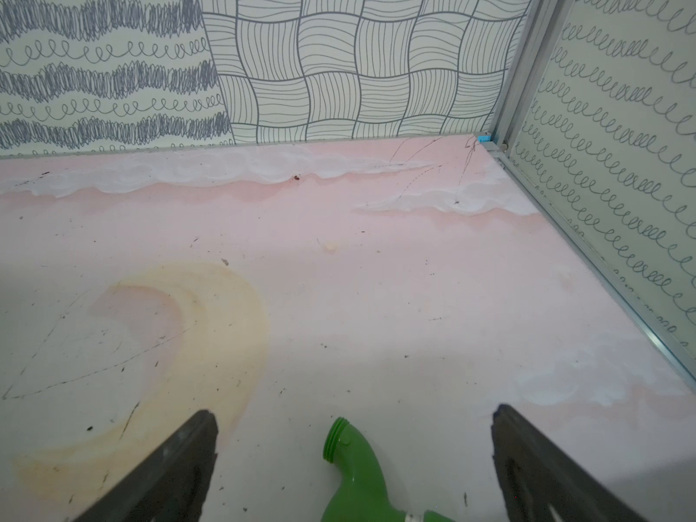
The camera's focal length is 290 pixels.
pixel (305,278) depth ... 9.4 in
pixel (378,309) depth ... 8.7 in
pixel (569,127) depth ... 13.6 in
